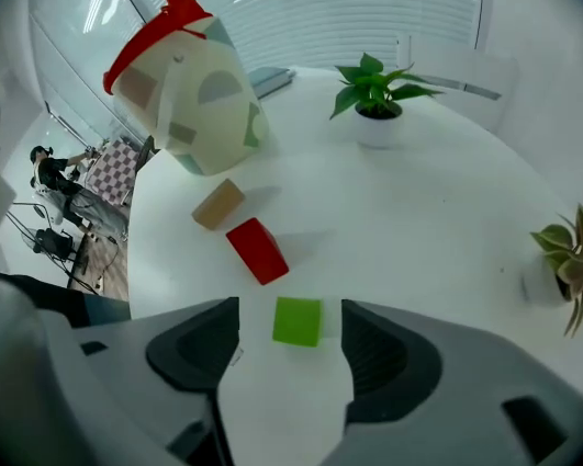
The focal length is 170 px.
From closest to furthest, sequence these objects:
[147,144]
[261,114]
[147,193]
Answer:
1. [261,114]
2. [147,193]
3. [147,144]

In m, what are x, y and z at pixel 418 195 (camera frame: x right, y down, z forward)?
(0.125, -0.035, 0.137)

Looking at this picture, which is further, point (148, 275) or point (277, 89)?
point (277, 89)

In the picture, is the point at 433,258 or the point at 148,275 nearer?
the point at 433,258

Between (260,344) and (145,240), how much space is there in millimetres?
253

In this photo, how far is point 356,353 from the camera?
0.236 ft

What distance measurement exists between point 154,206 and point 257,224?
0.267m

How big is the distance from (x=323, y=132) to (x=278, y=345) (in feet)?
0.835

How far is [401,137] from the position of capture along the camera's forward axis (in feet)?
0.550

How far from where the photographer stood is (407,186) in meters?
0.143

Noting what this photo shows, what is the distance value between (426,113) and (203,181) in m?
0.362

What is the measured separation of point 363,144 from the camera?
0.579ft

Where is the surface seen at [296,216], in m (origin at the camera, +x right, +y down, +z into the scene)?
(0.006, -0.017, 0.165)

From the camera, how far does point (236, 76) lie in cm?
14.9

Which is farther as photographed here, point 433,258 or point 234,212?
point 234,212

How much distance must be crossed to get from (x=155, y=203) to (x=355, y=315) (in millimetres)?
356

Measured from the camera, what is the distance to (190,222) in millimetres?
207

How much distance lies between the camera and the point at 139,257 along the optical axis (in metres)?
0.215

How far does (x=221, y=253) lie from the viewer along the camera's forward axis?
0.566 ft

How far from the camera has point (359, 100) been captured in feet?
0.362

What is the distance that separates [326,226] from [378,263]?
5.6cm

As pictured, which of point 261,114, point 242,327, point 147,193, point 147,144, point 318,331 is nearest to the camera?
point 318,331

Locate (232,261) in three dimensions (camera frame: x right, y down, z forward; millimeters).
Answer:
(-61, 30, 165)
